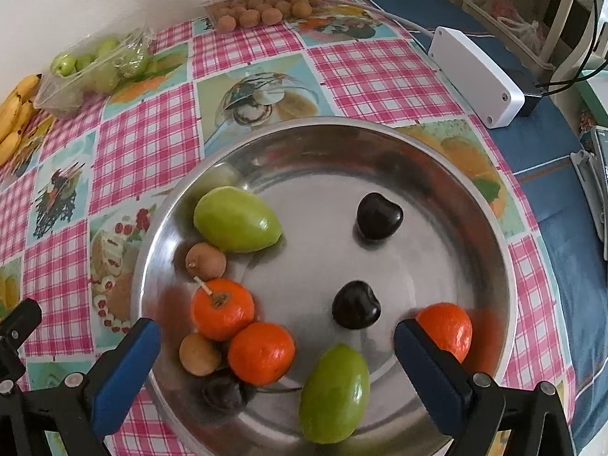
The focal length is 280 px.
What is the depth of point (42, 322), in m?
0.20
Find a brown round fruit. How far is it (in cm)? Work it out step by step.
Position in the image: (205, 259)
Endpoints: (186, 256), (225, 267)
Size in the image = √((225 − 186)² + (267 − 256)²) = 41 px
Actual size ≈ 2.6 cm
Distance = focal length × actual size ÷ size in the image = 280 × 2.6 ÷ 41 = 17.8 cm
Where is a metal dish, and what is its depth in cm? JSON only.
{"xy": [313, 170], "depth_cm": 19.4}
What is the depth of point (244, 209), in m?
0.16
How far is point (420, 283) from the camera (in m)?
0.16
